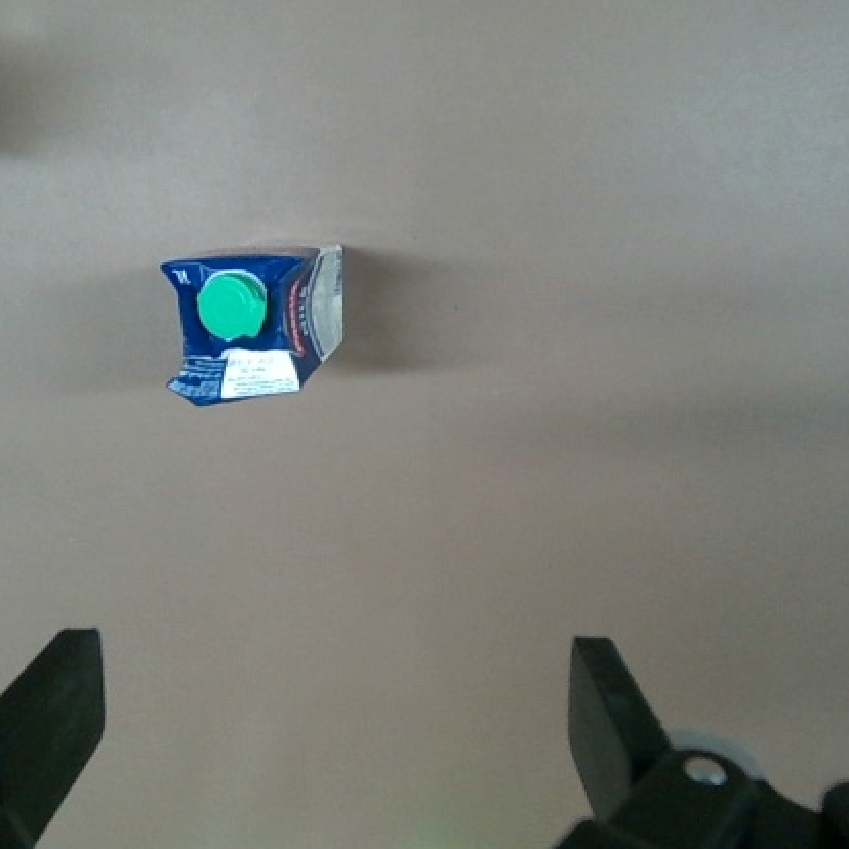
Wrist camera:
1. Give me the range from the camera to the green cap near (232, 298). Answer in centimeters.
37.9
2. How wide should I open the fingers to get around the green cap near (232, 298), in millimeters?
34
